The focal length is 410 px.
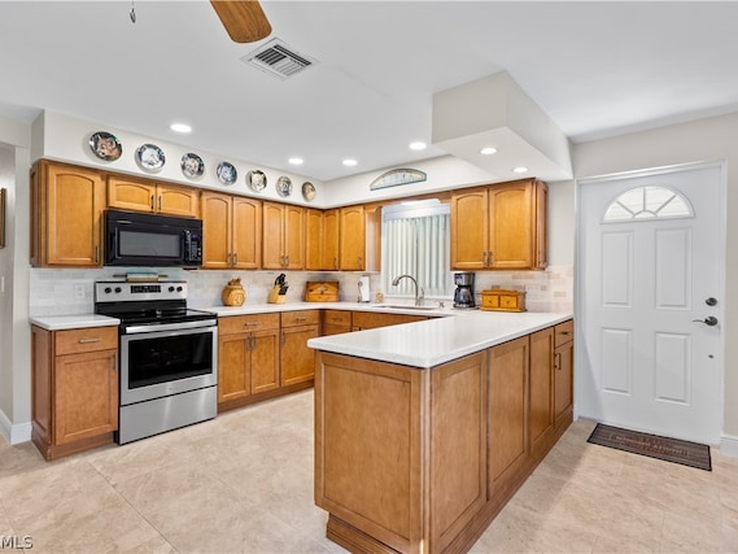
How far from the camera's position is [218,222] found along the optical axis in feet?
13.3

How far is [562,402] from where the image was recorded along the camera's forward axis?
10.9 feet

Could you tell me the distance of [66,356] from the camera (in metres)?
2.76

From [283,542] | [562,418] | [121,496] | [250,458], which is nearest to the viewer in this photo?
[283,542]

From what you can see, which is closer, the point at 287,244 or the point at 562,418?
the point at 562,418

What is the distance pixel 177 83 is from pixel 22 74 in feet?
2.83

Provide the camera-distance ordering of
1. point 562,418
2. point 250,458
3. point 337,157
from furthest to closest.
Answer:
point 337,157 → point 562,418 → point 250,458

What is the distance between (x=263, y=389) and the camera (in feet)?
13.2

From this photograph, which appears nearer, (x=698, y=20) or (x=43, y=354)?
(x=698, y=20)

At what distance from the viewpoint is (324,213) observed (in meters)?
5.26

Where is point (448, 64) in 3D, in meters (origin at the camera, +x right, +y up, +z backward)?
(0.43, 1.17, -2.29)

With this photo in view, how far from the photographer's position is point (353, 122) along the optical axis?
3.18 metres

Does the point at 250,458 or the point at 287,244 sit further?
the point at 287,244

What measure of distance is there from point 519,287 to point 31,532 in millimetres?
3861

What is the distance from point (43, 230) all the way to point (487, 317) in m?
3.40

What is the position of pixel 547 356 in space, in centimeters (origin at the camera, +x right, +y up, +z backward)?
(126, -56, -295)

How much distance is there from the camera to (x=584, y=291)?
12.1 feet

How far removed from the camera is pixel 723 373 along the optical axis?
305 centimetres

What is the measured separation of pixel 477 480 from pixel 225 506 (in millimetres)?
1352

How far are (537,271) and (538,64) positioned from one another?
200 cm

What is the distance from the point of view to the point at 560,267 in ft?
12.2

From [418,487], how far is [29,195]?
3514 millimetres

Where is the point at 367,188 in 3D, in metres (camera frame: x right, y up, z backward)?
(-0.02, 1.02, -4.76)
